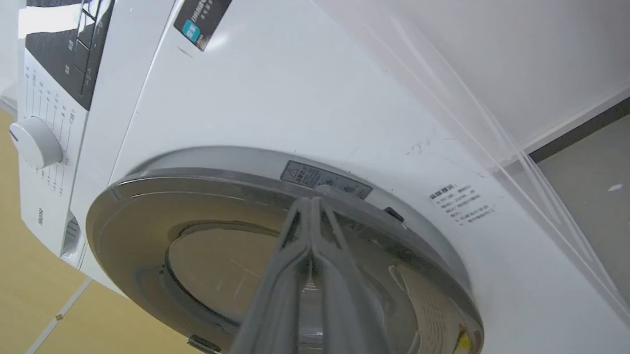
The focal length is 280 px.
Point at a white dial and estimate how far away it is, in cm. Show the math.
Pixel: (34, 141)
Opposite edges: (26, 118), (47, 165)
Span in pixels = sqrt((47 - 26)**2 + (165 - 118)**2) = 51 px
Real span ~ 5.5 cm
Distance from the camera = focal length * real span / span in pixels = 280 * 5.5 / 51 = 30.2 cm
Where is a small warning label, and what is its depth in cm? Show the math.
Pixel: (326, 180)
Opposite edges: (283, 169), (370, 192)
Span in pixels = sqrt((370 - 283)**2 + (192 - 169)**2) = 90 px
Real span ~ 7.4 cm
Distance from the camera = focal length * real span / span in pixels = 280 * 7.4 / 90 = 23.0 cm
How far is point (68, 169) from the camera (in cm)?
33.7
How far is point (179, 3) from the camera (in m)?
0.183
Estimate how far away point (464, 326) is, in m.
0.259
